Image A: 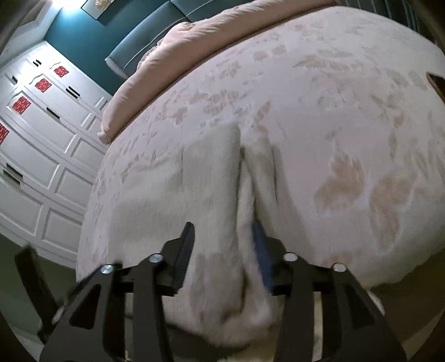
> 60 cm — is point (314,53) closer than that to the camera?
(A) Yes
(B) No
A
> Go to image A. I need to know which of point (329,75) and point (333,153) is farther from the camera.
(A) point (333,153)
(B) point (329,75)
B
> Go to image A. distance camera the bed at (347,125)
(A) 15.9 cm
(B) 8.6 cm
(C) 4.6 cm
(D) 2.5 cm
A
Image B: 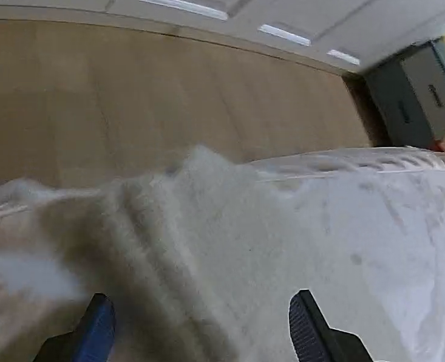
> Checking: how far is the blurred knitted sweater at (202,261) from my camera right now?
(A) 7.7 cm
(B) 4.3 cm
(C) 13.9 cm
C
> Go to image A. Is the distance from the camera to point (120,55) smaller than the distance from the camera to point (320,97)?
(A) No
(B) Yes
A
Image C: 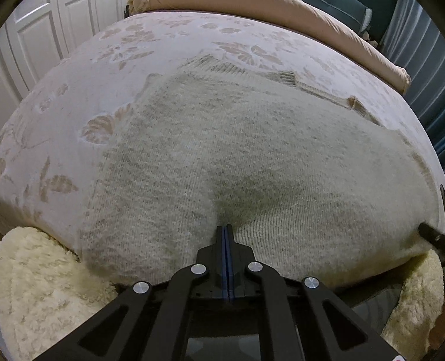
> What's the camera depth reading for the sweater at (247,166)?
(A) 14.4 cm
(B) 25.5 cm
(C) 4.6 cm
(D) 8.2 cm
A
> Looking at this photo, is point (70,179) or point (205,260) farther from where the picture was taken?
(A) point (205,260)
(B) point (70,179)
B
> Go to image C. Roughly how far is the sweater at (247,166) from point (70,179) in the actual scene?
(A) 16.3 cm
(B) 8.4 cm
A
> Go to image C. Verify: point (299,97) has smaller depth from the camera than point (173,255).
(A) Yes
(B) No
B
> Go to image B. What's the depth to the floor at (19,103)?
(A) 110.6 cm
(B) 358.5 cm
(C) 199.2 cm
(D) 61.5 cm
D
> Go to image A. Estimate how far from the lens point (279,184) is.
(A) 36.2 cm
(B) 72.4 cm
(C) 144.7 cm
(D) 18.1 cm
D
